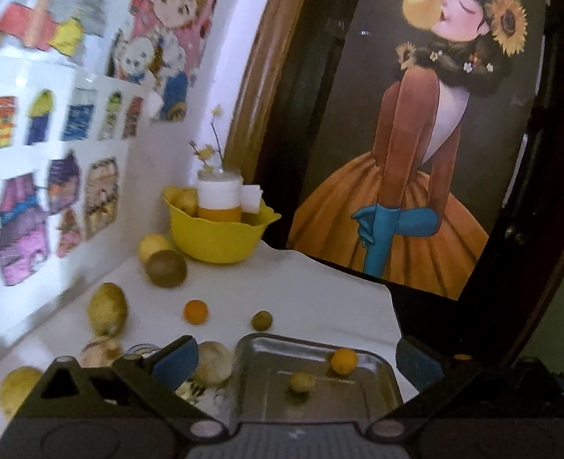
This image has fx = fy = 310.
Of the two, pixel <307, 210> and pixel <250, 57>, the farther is pixel <307, 210>.
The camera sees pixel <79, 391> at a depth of 2.4 inches.
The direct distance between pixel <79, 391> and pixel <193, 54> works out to 22.0 inches.
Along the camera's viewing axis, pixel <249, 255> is 22.4 inches out.
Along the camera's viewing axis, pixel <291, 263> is 24.8 inches out.
